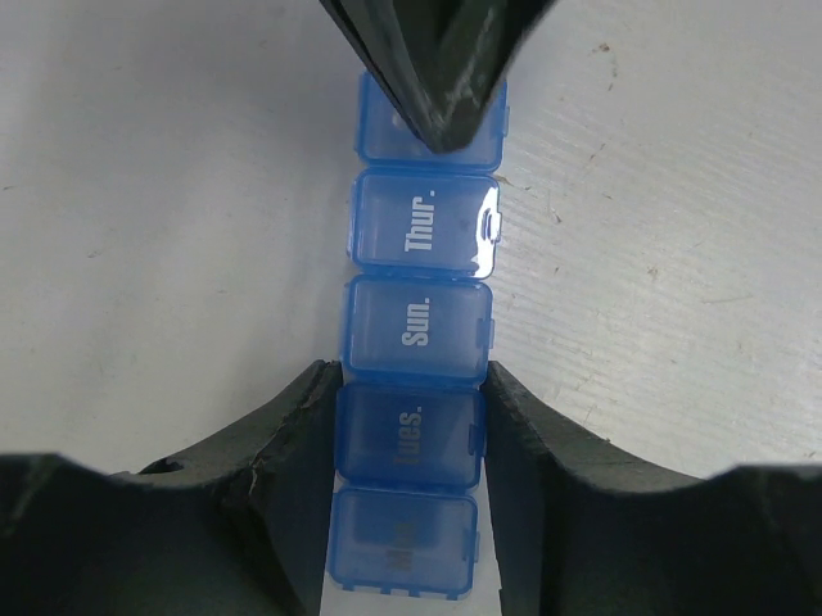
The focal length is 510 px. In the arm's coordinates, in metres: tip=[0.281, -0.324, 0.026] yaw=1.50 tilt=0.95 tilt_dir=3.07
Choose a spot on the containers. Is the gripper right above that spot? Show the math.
Containers: pixel (414, 321)
Going straight down, the gripper lands at: (411, 373)
Gap right in the picture ≈ 0.001 m
Gap up in the picture ≈ 0.015 m
Picture right, in the arm's axes = (cos(yaw), sin(yaw)) = (cos(1.50), sin(1.50)) = (0.071, 0.997)
Picture up, in the arm's axes = (-sin(yaw), cos(yaw)) = (-0.997, 0.071)
Move = gap right · picture right + gap up · picture up = 0.001 · (0.071, 0.997) + 0.015 · (-0.997, 0.071) = (-0.015, 0.002) m
New position = tip + move = (0.281, -0.324) + (-0.015, 0.002) = (0.266, -0.322) m
Length of the move = √((-0.015)² + 0.002²) = 0.015 m
Lined up (within 0.02 m)? 0.015 < 0.02, so yes
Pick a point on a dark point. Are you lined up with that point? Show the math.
Dark point: pixel (443, 90)
Going straight down, the gripper lands at: (411, 373)
Gap right in the picture ≈ 0.007 m
Gap up in the picture ≈ 0.056 m
Picture right, in the arm's axes = (cos(yaw), sin(yaw)) = (cos(1.50), sin(1.50)) = (0.071, 0.997)
Picture up, in the arm's axes = (-sin(yaw), cos(yaw)) = (-0.997, 0.071)
Move = gap right · picture right + gap up · picture up = 0.007 · (0.071, 0.997) + 0.056 · (-0.997, 0.071) = (-0.055, 0.011) m
New position = tip + move = (0.281, -0.324) + (-0.055, 0.011) = (0.226, -0.313) m
Length of the move = √((-0.055)² + 0.011²) = 0.056 m
Lined up (within 0.02 m)? 0.056 ≥ 0.02, so no
